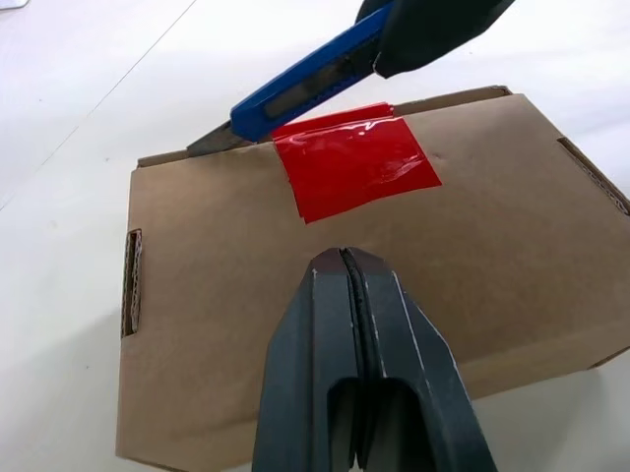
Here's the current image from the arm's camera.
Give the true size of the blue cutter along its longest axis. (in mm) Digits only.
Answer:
77
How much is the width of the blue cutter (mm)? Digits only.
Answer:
16
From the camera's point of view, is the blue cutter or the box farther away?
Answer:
blue cutter
